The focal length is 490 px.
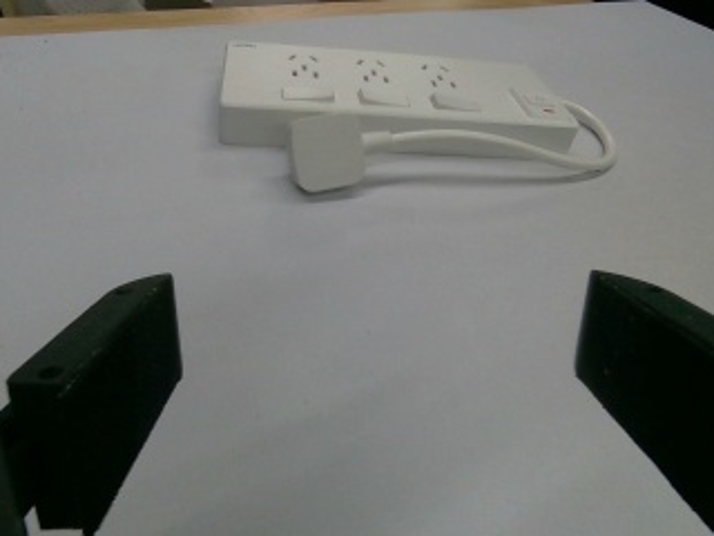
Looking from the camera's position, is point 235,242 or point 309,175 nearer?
point 235,242

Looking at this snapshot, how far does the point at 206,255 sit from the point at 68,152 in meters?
0.11

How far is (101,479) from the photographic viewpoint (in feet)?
0.23

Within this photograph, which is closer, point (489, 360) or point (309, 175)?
point (489, 360)

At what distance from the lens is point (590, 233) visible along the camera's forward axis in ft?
0.87

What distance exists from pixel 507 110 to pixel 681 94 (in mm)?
229

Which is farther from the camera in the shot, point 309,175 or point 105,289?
point 309,175

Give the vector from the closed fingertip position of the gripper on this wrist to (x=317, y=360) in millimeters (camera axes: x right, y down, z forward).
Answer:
(-17, 27, 67)

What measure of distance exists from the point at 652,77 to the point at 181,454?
48.8 cm

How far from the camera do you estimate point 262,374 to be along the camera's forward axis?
173mm

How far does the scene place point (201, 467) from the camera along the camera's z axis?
14.7cm

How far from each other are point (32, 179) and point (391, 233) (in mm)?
177

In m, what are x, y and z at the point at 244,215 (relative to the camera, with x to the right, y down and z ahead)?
(-0.055, -0.025, 0.232)

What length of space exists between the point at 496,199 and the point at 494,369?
11.5cm

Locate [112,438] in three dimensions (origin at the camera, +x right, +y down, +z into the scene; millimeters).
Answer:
(-38, 26, 72)

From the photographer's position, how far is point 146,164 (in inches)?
9.74

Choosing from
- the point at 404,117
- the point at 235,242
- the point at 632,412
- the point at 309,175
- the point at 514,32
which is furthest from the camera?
the point at 514,32

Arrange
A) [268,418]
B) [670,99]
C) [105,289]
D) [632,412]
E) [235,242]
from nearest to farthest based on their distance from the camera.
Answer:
1. [632,412]
2. [268,418]
3. [105,289]
4. [235,242]
5. [670,99]

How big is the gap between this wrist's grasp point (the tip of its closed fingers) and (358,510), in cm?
7.4

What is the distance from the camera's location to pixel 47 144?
0.25 metres

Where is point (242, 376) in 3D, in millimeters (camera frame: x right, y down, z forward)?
(-41, 39, 171)

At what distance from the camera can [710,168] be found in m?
0.34

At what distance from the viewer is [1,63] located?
0.30 metres

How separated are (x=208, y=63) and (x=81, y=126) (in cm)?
11.2

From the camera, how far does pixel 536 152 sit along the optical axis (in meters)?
0.28

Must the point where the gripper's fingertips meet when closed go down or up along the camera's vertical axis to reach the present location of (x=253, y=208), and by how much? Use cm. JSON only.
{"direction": "up", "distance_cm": 3.7}

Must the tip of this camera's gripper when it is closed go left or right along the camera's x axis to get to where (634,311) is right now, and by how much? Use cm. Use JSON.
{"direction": "right", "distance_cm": 4.6}
